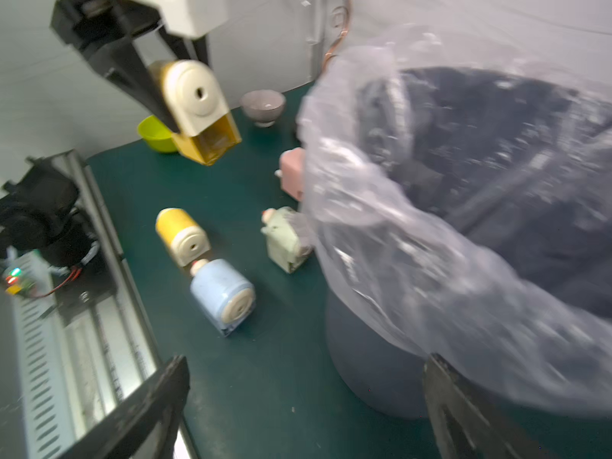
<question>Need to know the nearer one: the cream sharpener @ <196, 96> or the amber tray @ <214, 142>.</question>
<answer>the cream sharpener</answer>
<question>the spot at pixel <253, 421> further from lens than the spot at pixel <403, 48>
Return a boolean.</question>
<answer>true</answer>
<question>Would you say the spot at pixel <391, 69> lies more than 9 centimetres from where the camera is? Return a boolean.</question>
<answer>true</answer>
